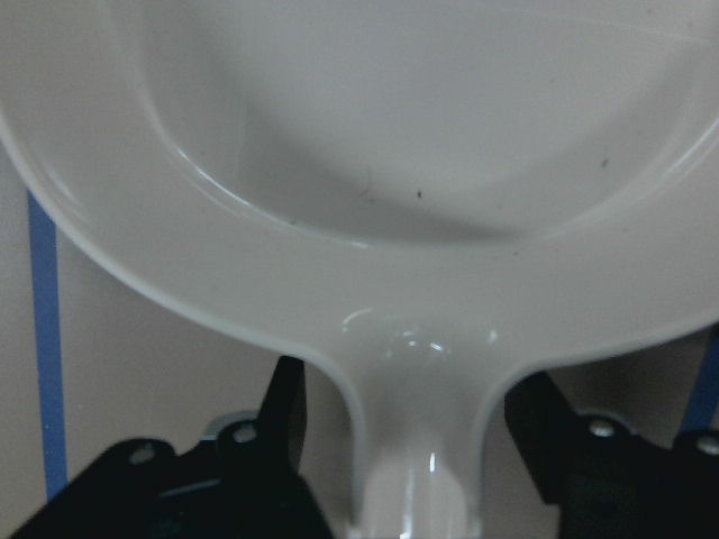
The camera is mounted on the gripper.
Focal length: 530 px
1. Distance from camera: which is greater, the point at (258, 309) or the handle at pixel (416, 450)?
The point at (258, 309).
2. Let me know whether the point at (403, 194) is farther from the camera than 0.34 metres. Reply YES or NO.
NO.
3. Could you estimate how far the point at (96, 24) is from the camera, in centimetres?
14.7 centimetres.
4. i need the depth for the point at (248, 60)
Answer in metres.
0.156 metres.
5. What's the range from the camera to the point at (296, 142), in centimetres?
16.2 centimetres.
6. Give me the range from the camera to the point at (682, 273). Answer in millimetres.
138 millimetres.
